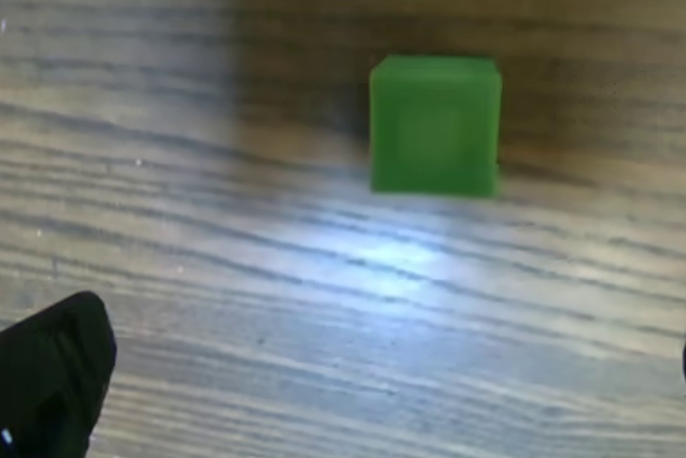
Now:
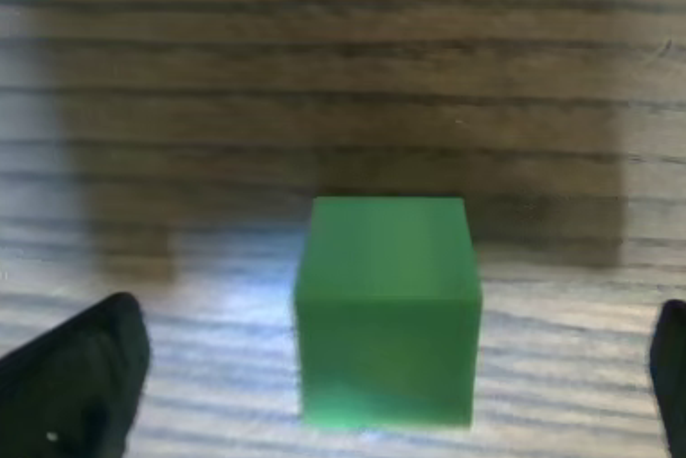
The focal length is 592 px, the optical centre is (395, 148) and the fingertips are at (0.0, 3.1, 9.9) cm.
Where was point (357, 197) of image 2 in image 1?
[415, 54]
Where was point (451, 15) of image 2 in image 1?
out of view
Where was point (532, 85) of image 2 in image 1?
out of view
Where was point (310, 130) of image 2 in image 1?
[385, 5]
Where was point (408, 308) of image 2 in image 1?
[449, 88]
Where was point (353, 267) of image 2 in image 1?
[413, 70]
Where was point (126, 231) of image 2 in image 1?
[252, 82]
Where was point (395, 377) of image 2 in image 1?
[439, 152]
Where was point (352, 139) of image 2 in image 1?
[415, 10]
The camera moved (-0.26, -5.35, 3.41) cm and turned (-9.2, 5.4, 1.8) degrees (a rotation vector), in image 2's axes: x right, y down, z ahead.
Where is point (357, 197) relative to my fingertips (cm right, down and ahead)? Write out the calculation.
Same point in image 1: (415, 54)
Lens distortion: small
With the camera's turn undone = (415, 54) rotated by (9.2, -5.4, -1.8) degrees = (354, -47)
Disparity in y = -47 - 197 = -244 px
Pixels from centre = -47 - 148 = -195 px
Depth = (focal length × move down - pixels from centre × move ahead) / disparity = (592 × (-5.35) - (-195) × 3.41) / (-244) = (-3167.2 - (-664.95)) / (-244) = -2502.25 / (-244) = 10.3 cm
Right of the camera = (x - centre x) × depth / focal length = (357 - 395) × 10.3 / 592 = -0.7 cm
Down from the camera = (y - centre y) × depth / focal length = (197 - 148) × 10.3 / 592 = 0.9 cm
Offset = (right, down, depth) - fingertips = (-0.7, 0.9, 10.3) - (0.0, 3.1, 9.9) = (-0.7, -2.2, 0.4) cm
Between the fingers? no
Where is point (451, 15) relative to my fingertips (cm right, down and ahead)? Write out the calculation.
Same point in image 1: out of view, so can't triangulate
Depth by eye ≈ 9.1 cm
Right of the camera = (x - centre x) × depth / focal length = (451 - 395) × 9.1 / 592 = 0.9 cm
Down from the camera = (y - centre y) × depth / focal length = (15 - 148) × 9.1 / 592 = -2.0 cm
Offset = (right, down, depth) - fingertips = (0.9, -2.0, 9.1) - (0.0, 3.1, 9.9) = (0.9, -5.1, -0.8) cm
Between the fingers? no
